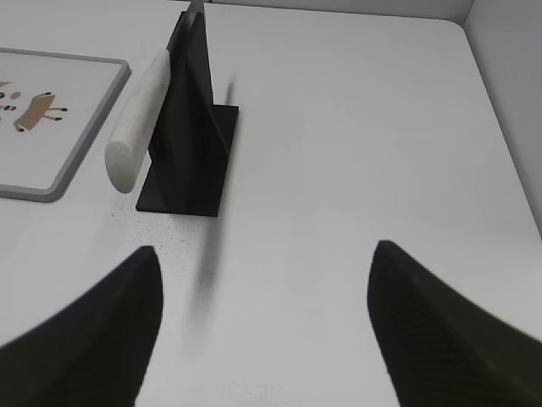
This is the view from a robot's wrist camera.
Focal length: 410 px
Before grasping the handle @ <135, 119>, should you move the gripper right? (yes/no)
=> No.
What advance is still needed to bring the fingertips level with the handle @ <135, 119>? Report lengths in cm. No need to be exact. Digits only.
=> 16
